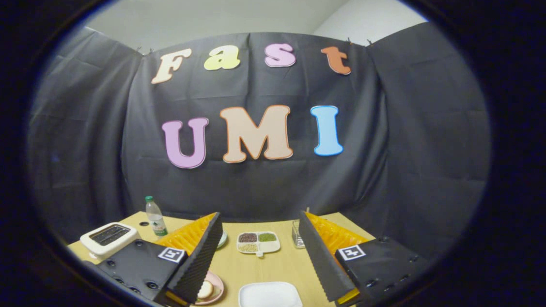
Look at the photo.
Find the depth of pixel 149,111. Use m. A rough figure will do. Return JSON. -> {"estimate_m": 0.76}
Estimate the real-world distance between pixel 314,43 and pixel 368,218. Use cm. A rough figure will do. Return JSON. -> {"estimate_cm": 142}
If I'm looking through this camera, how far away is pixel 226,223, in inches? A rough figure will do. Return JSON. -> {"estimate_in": 28}
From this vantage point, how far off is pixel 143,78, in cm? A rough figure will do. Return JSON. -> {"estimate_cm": 73}
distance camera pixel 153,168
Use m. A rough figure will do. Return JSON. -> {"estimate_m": 0.78}
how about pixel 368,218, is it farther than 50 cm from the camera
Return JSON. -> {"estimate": true}
